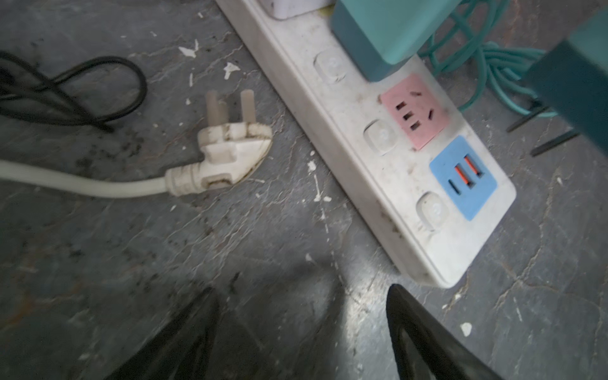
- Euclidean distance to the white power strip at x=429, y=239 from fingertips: 6 cm
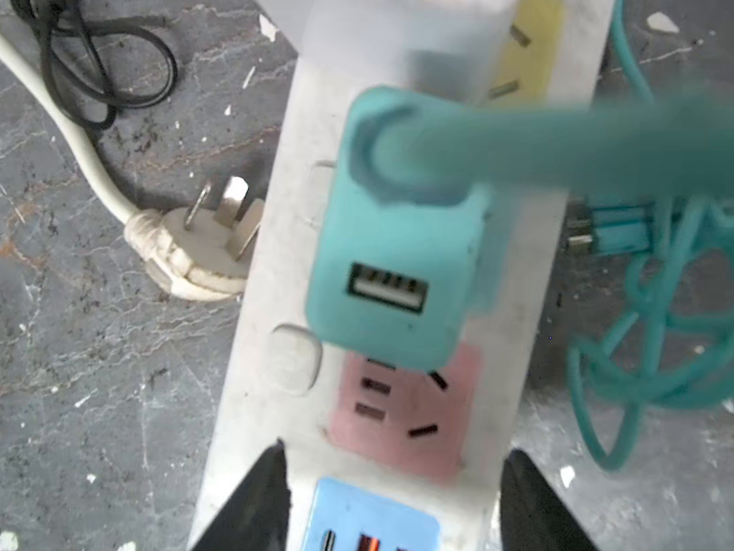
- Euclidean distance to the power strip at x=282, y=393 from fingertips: 4 cm
